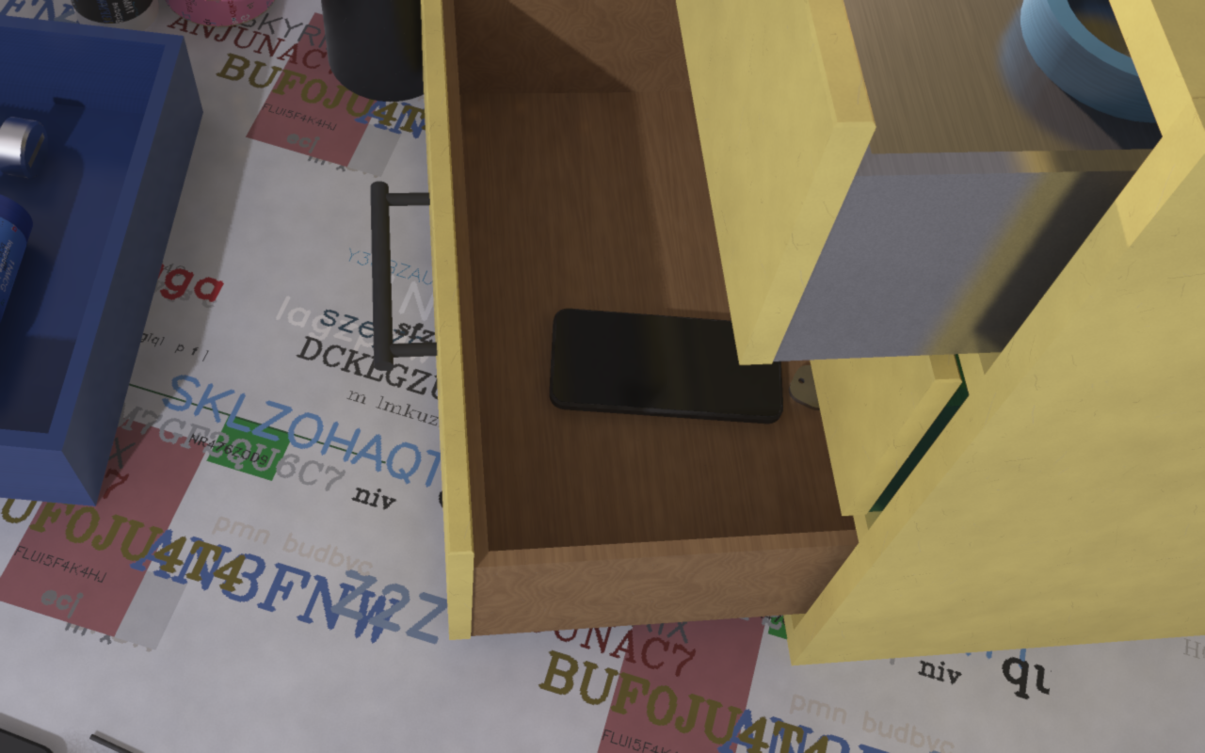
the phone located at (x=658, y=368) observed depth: 800 millimeters
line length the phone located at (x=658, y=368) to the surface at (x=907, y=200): 422 millimeters
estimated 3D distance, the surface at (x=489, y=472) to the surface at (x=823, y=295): 373 millimeters
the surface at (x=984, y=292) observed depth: 438 millimeters
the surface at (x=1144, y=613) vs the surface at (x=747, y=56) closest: The surface at (x=747, y=56)
